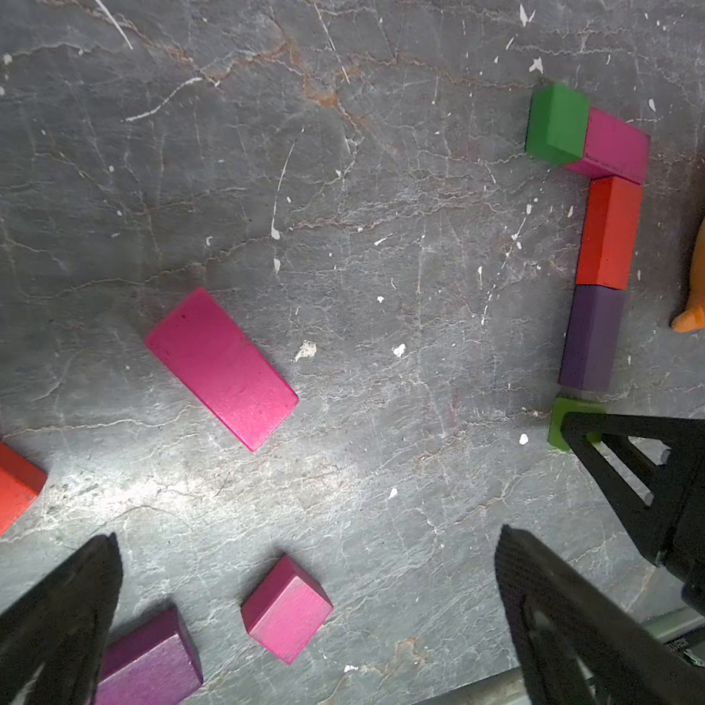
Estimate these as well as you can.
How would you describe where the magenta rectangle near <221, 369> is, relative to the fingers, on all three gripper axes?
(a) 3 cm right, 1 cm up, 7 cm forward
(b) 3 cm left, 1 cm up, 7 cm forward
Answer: b
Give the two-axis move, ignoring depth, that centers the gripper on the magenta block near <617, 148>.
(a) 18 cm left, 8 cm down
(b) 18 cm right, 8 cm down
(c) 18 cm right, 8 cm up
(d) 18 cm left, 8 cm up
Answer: c
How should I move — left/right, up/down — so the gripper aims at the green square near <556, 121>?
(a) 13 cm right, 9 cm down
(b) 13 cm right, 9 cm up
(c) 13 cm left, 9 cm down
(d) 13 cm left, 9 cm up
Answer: b
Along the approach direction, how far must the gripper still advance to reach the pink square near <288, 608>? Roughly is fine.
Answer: 4 cm
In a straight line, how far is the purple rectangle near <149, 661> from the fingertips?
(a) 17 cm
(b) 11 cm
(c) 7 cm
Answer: b
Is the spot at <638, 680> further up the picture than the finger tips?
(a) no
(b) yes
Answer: a
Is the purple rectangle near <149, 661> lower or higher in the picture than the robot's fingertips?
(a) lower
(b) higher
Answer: a
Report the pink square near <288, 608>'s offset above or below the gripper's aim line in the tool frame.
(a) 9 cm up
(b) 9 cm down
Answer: b
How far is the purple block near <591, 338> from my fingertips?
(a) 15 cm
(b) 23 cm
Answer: b
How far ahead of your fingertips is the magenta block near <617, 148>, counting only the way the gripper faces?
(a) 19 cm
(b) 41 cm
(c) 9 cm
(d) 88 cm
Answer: a
